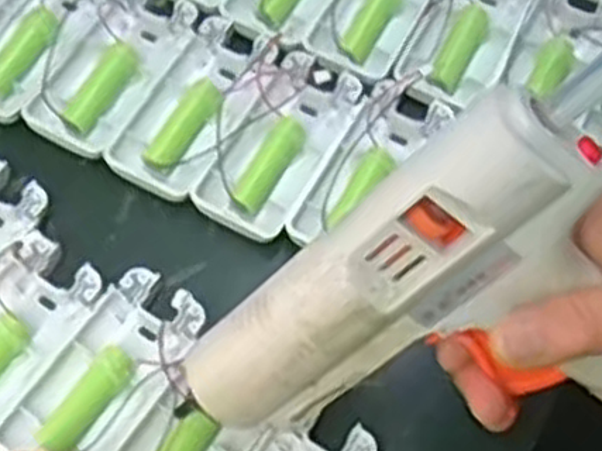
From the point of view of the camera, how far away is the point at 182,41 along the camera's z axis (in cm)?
50.8

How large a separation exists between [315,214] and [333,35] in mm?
98

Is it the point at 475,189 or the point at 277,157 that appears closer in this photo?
the point at 475,189

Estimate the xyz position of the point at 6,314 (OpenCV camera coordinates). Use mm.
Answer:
(-126, 38, 440)

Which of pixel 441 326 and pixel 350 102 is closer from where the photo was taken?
pixel 441 326

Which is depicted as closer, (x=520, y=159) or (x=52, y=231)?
(x=520, y=159)

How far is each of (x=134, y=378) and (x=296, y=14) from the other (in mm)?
203

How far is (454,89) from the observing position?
502 mm

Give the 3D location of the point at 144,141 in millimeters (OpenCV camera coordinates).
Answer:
(-73, -39, 483)

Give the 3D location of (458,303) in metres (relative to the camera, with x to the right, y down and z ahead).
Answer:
(0.054, 0.027, 0.348)

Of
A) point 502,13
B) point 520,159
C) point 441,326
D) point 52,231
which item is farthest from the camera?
point 502,13

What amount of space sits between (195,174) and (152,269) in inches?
1.92

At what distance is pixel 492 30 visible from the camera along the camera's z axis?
522mm

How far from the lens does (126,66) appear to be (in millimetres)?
500

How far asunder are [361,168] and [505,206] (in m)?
0.170

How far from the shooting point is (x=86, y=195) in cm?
48.0

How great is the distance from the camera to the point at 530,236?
0.329 metres

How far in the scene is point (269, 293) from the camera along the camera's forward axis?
368 millimetres

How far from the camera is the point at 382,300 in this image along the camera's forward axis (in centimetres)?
34.6

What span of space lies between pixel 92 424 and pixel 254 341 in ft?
0.324

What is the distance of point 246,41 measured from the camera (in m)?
0.514

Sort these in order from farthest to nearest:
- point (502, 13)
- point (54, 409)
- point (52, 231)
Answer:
1. point (502, 13)
2. point (52, 231)
3. point (54, 409)
